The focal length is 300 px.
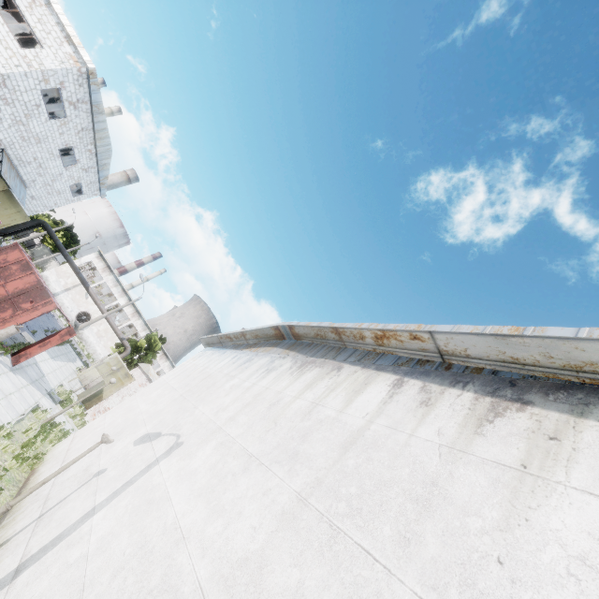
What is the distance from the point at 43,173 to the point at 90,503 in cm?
2878

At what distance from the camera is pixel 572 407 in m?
3.09

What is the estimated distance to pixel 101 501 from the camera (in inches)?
245

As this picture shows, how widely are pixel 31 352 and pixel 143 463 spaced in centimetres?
1420

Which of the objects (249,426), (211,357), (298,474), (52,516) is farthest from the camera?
(211,357)

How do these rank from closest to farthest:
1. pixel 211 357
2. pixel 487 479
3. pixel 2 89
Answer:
pixel 487 479 → pixel 211 357 → pixel 2 89

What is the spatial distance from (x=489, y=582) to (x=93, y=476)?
8.95 m

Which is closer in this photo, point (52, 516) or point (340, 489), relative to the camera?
point (340, 489)

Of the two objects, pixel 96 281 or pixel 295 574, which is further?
pixel 96 281

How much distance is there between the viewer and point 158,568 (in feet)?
12.5

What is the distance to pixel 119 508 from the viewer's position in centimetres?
561

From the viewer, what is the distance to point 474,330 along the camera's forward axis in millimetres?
4129

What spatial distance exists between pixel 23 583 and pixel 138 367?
3156cm

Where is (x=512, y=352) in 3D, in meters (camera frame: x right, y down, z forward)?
(2.69, 0.67, 3.79)

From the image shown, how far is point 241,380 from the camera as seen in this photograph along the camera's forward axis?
880 cm

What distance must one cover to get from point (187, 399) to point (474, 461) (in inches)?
343

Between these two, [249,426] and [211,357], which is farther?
[211,357]

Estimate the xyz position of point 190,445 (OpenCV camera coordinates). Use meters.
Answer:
(-2.40, 3.20, 6.59)

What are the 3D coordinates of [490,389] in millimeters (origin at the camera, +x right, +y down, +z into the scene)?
(2454, 1158, 3840)

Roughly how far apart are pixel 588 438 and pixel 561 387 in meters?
0.76

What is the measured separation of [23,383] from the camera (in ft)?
51.6

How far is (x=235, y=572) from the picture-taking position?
3250mm

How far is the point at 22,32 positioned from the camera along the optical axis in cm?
2305
